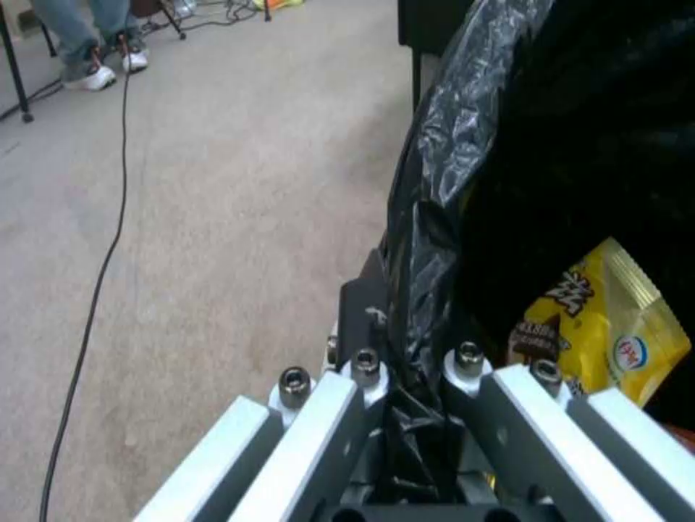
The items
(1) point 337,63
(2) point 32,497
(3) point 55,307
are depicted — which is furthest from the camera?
(1) point 337,63

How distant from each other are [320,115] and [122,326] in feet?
1.938

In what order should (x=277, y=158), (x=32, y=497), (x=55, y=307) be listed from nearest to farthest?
(x=32, y=497), (x=55, y=307), (x=277, y=158)

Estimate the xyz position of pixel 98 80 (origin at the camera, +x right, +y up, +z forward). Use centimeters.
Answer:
(-89.1, 49.5, 125.0)

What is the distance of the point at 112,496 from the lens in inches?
15.46

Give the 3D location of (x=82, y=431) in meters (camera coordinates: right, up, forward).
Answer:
(-0.344, -0.162, 0.453)

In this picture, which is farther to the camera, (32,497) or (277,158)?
(277,158)

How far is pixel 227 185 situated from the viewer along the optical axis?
0.770m

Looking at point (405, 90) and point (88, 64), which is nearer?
point (405, 90)

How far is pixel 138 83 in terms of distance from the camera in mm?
1248

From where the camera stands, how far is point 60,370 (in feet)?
1.694

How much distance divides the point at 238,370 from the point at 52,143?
98.5cm

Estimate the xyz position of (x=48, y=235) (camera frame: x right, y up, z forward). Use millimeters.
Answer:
(-636, 45, 743)

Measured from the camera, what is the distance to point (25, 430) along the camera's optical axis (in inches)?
18.24

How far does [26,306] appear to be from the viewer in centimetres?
61.2

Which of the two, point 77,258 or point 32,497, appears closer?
point 32,497

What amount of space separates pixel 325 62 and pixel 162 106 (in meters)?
0.528

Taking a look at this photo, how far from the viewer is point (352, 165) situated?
0.750 meters

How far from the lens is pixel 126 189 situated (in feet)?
2.678

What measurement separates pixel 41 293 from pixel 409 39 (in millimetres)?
779

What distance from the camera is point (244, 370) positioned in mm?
472

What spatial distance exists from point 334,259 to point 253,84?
74.0 cm

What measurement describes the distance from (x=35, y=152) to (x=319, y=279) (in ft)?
3.299
